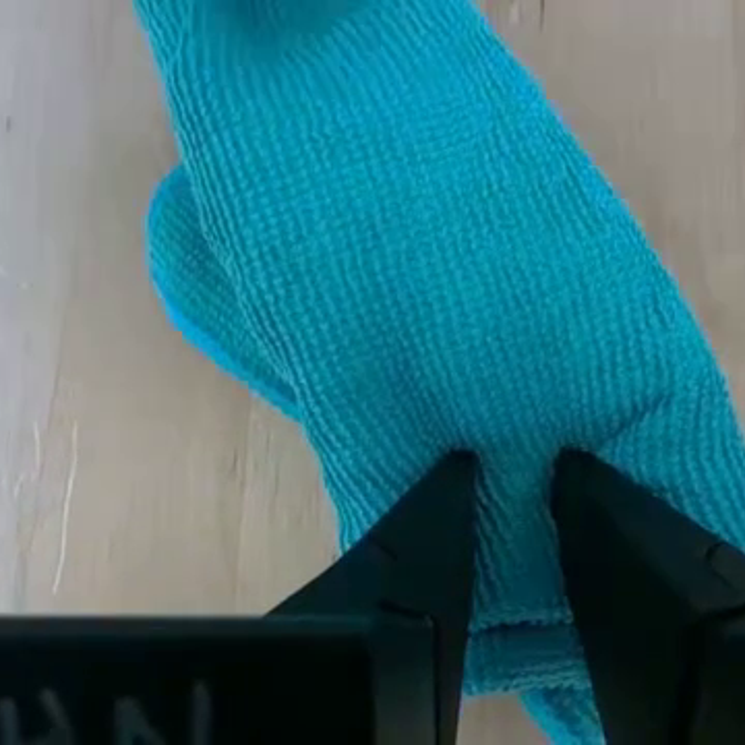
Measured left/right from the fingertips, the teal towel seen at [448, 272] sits 1 centimeter left.
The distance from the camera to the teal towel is 10 centimeters.
